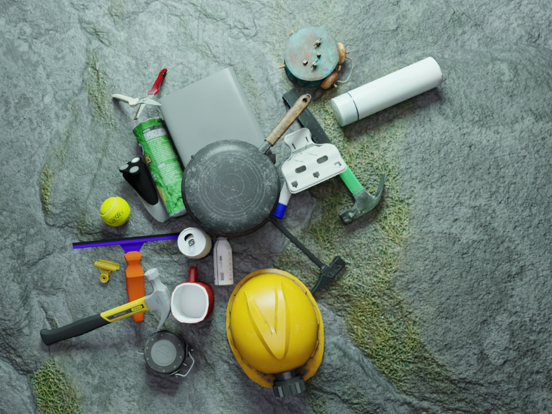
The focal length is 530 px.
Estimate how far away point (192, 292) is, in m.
1.078
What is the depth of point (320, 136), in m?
1.139
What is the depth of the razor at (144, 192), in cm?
117.9
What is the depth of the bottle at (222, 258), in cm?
114.8
